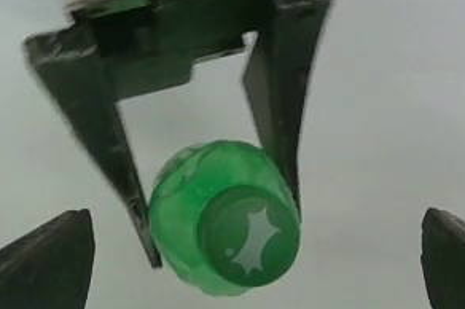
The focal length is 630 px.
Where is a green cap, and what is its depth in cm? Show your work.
Position in the image: (247, 233)
Edge pixels: (212, 199), (284, 271)
Size in the image = √((284 − 212)² + (271 − 199)²) = 102 px
Physical size ≈ 3.1 cm
Distance from the camera = focal length × physical size ÷ size in the image = 630 × 3.1 ÷ 102 = 19.1 cm
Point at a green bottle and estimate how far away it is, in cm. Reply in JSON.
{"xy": [223, 209], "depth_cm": 18.7}
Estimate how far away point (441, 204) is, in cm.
57.8
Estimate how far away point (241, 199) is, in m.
0.187
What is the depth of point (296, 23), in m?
0.223
